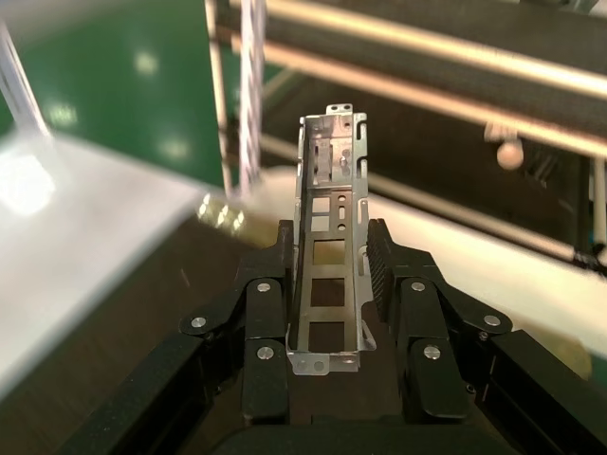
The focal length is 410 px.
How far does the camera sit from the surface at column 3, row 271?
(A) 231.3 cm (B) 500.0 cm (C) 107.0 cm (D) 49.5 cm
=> (D)
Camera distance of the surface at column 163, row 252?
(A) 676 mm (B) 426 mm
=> (B)
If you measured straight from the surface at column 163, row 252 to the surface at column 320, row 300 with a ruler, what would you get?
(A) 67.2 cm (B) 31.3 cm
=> (B)
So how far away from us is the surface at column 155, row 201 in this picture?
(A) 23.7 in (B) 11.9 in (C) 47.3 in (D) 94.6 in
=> (A)
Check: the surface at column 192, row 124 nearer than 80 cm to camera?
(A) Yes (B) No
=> (B)
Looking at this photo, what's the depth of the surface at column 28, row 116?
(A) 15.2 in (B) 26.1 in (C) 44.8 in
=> (B)
